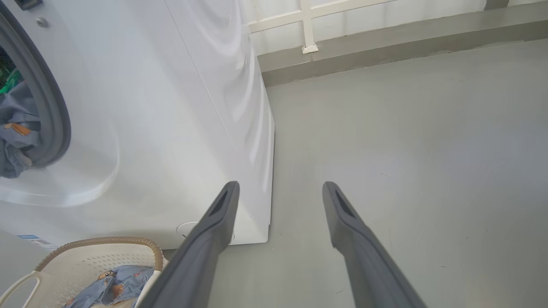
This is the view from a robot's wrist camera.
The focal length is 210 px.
Of the surface at x=361, y=22 and the surface at x=92, y=97, the one in front from the camera's view is the surface at x=92, y=97.
When the surface at x=464, y=115 and the surface at x=87, y=122 are compared by distance to the camera, the closer is the surface at x=87, y=122.
Looking through the camera, the surface at x=150, y=111 is about nineteen centimetres away.
From where the picture was taken, the surface at x=426, y=158 is about forty-six centimetres away.
The photo places the surface at x=334, y=276 at a depth of thirty-five centimetres.
